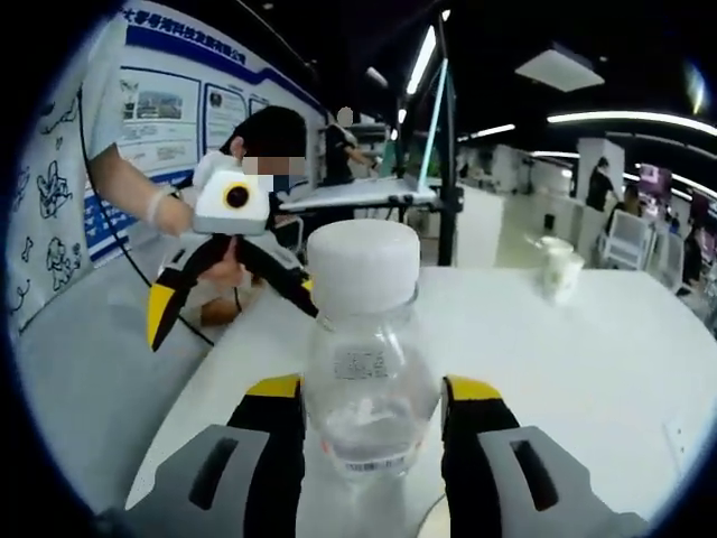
(1) So is the paper cup seen at (560, 271) further from the camera than 20 cm, would you say? Reply YES or NO.
Solution: YES
(2) Would the surface at (490, 205) be farther from the viewpoint than the surface at (495, 182)? Reply YES or NO.
Solution: NO
(3) Distance of the surface at (231, 93) from the lens in centimetres?
Solution: 148.7 cm
(4) how far away is the surface at (250, 363) from the camera in this shot
[centimetres]
Solution: 23.6 cm
(5) Can you see whether the surface at (571, 271) or the surface at (549, 380) is farther from the camera?
Solution: the surface at (571, 271)
(6) what is distance of the surface at (570, 322) to the camera
[centimetres]
Solution: 26.7 cm
